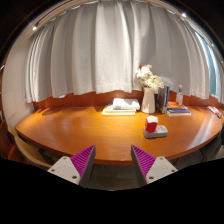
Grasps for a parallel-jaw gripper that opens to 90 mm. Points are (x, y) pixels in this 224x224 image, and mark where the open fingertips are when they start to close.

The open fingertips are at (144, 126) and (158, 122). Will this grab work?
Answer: Yes

